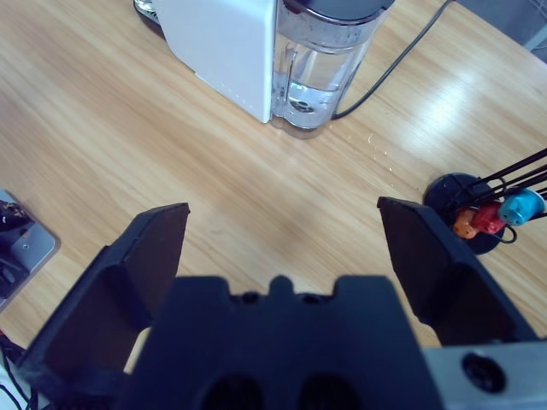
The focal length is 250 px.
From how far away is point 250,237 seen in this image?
0.307 m

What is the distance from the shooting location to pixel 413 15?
417 mm

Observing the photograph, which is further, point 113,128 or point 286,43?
point 113,128

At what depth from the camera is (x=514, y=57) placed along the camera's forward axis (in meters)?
0.414

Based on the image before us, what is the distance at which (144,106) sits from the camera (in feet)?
1.109

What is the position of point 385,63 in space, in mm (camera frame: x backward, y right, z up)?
(-387, 161, 235)

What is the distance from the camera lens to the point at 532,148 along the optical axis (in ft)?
1.219

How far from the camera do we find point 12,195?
0.968 ft

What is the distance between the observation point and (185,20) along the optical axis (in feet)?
0.907

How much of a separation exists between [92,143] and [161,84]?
0.397ft

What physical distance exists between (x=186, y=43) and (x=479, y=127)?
16.65 inches

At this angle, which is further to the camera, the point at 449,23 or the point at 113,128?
the point at 449,23

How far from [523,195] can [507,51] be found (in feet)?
1.192

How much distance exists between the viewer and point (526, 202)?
225 mm

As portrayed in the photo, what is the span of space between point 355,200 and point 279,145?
124 mm

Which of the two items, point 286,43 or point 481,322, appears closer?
point 481,322

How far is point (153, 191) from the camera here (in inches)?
12.24

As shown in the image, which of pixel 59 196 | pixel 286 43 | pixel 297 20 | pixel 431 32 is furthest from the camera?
pixel 431 32

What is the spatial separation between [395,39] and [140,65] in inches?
15.30

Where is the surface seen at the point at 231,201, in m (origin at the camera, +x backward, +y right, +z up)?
(-0.316, -0.061, 0.020)

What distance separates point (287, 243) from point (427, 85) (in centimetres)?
32.5

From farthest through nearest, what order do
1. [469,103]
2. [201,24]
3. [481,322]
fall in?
[469,103], [201,24], [481,322]

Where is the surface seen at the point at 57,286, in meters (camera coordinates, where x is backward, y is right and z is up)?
(-0.276, -0.246, -0.077)
